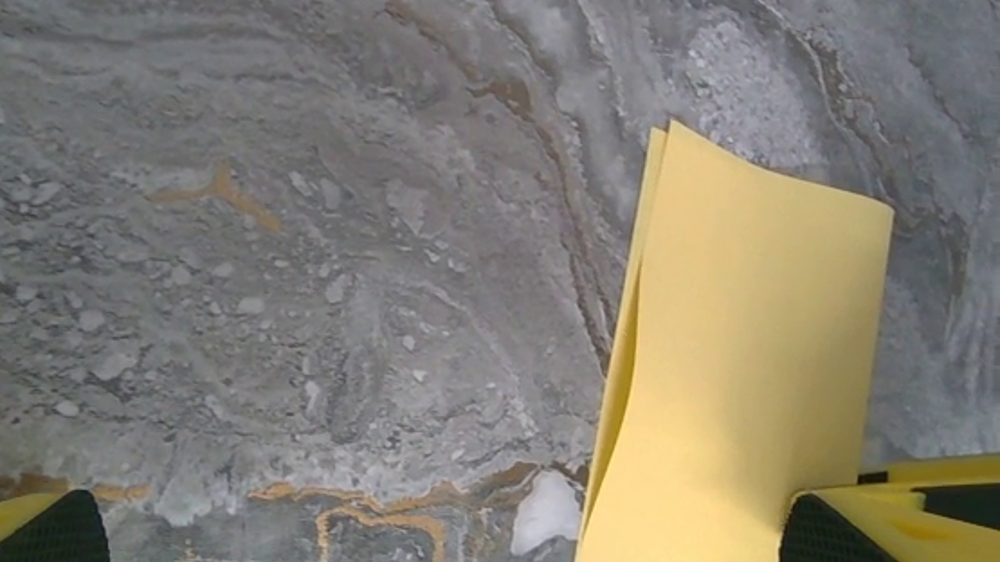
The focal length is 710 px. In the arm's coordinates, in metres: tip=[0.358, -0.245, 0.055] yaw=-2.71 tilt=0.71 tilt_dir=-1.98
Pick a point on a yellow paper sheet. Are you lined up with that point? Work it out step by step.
Yellow paper sheet: pixel (750, 310)
Spot straight below the gripper: (322, 464)
Gap right in the image: about 0.124 m
Gap up in the image: about 0.023 m
Image right, in the arm's axes = (cos(yaw), sin(yaw)) = (cos(-2.71), sin(-2.71)) = (-0.908, -0.418)
Image up, in the arm's axes = (-sin(yaw), cos(yaw)) = (0.418, -0.908)
Move = gap right * image right + gap up * image up = 0.124 * (-0.908, -0.418) + 0.023 * (0.418, -0.908) = (-0.103, -0.073) m
Target = tip + move = (0.358, -0.245) + (-0.103, -0.073) = (0.255, -0.318) m
Distance to move = sqrt((-0.103)^2 + (-0.073)^2) = 0.126 m
Lined up (within 0.02 m)? 0.126 >= 0.02, so no
